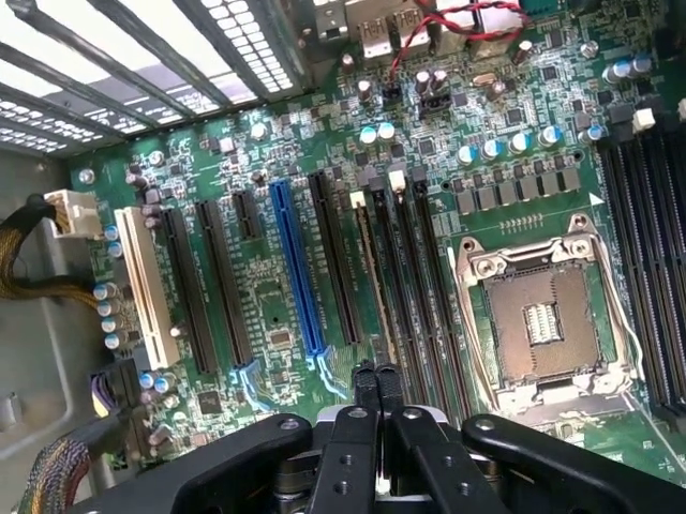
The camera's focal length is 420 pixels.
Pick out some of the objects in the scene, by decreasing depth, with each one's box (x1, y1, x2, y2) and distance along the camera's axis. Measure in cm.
- black expansion slot: [162, 209, 219, 374]; 22.2 cm
- black expansion slot: [353, 202, 400, 363]; 21.9 cm
- black memory slot: [372, 190, 429, 404]; 21.8 cm
- black expansion slot: [195, 200, 253, 367]; 21.7 cm
- white expansion slot: [115, 207, 180, 369]; 21.6 cm
- blue expansion slot: [269, 179, 326, 358]; 21.5 cm
- green motherboard: [70, 1, 686, 486]; 21.5 cm
- black expansion slot: [232, 190, 262, 240]; 21.4 cm
- black expansion slot: [308, 170, 362, 345]; 21.3 cm
- black memory slot: [394, 192, 454, 420]; 21.2 cm
- white power connector: [44, 190, 103, 239]; 21.2 cm
- black expansion slot: [599, 116, 686, 433]; 20.4 cm
- black expansion slot: [413, 169, 472, 422]; 19.8 cm
- red wire: [390, 1, 528, 82]; 17.7 cm
- multicolored cable bundle: [0, 195, 96, 308]; 16.7 cm
- red wire: [65, 460, 90, 507]; 16.1 cm
- multicolored cable bundle: [17, 437, 90, 514]; 15.6 cm

